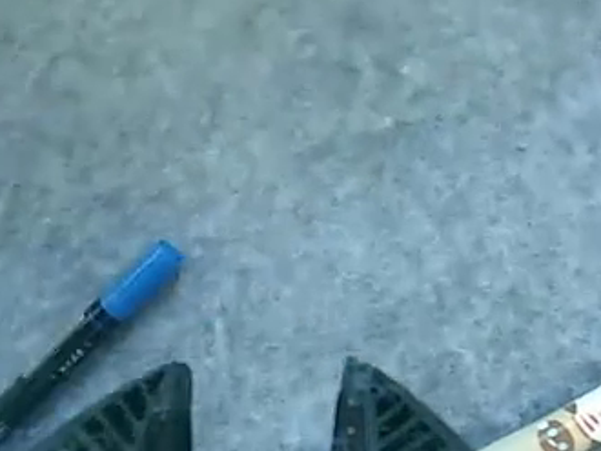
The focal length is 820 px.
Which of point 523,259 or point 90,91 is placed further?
point 90,91

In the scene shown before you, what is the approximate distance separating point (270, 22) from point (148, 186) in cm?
6.0

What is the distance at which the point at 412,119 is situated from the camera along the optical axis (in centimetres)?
22.0

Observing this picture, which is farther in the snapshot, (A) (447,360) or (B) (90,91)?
(B) (90,91)

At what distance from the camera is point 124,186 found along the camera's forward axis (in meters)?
0.249

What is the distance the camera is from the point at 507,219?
21.1 cm

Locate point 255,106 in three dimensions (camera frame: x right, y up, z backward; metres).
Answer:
(-0.013, 0.034, -0.236)

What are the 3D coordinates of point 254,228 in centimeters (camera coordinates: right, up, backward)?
(-1.3, -0.1, -23.4)

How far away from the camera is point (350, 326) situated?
0.729ft

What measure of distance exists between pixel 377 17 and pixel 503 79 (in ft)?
0.126

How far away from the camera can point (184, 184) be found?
0.242 meters

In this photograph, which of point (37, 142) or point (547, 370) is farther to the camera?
point (37, 142)

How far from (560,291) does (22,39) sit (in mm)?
183

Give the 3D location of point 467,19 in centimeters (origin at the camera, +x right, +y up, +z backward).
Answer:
(4.3, 5.4, -21.8)

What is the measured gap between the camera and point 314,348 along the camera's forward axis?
225 mm

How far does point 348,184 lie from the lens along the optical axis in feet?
0.739

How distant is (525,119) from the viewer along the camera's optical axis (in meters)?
0.211

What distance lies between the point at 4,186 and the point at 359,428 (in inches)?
7.33

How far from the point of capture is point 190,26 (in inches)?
9.66

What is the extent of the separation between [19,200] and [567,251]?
167 mm
